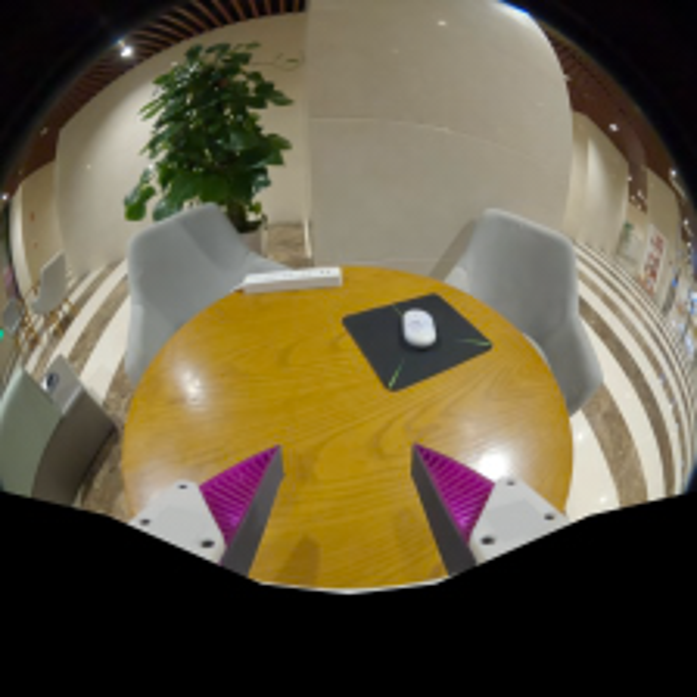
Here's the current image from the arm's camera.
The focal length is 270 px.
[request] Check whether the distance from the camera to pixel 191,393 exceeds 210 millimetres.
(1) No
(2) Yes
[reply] 2
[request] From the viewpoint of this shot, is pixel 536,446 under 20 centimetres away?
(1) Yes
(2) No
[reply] 2
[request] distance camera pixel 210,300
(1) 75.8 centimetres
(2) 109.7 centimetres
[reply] 2
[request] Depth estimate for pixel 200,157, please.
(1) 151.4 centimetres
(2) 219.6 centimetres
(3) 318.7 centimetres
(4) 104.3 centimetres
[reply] 4
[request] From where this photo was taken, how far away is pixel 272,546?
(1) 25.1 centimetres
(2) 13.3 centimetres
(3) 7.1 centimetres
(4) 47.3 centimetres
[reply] 1
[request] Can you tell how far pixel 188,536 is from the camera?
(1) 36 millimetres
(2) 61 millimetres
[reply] 2
